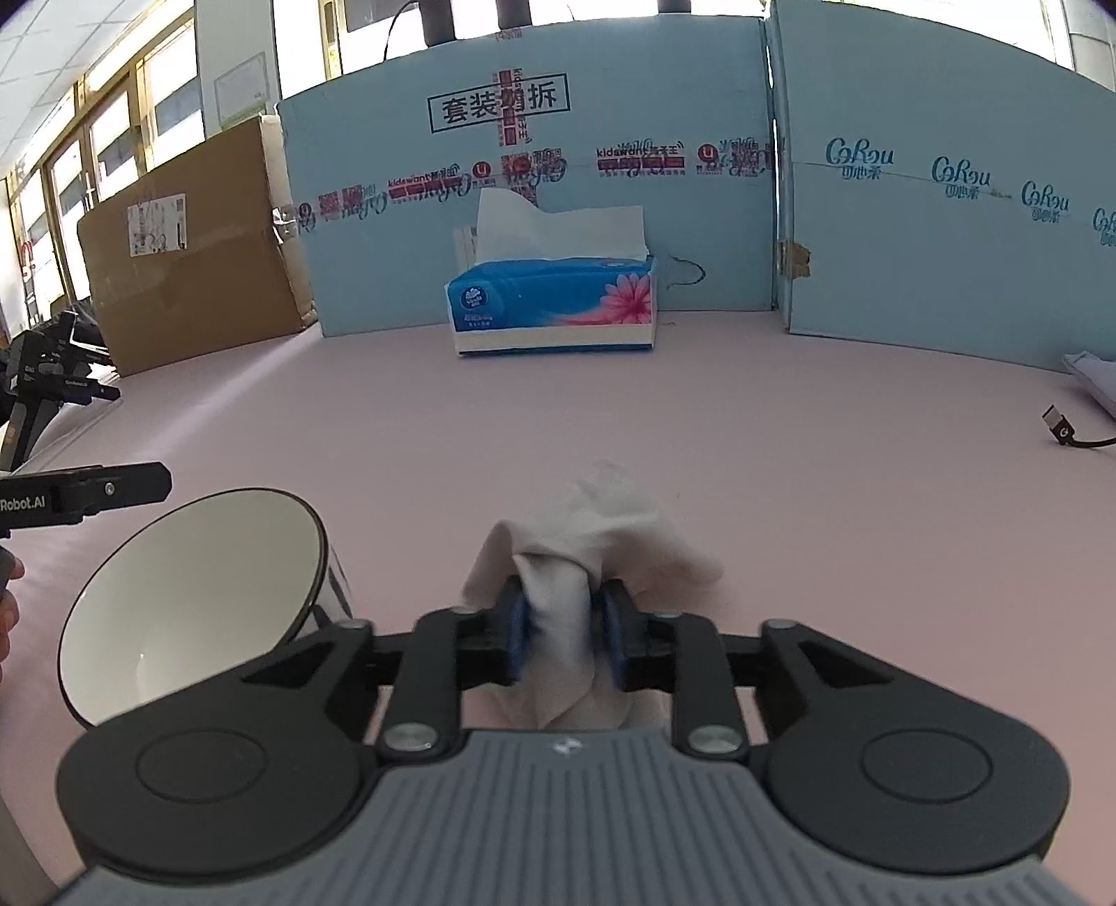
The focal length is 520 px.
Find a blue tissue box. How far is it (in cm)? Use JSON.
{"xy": [571, 303], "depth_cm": 35.7}
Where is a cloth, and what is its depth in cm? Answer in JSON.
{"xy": [598, 533], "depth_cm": 13.3}
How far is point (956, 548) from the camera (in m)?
0.169
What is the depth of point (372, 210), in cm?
43.6
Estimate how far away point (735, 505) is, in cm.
21.5
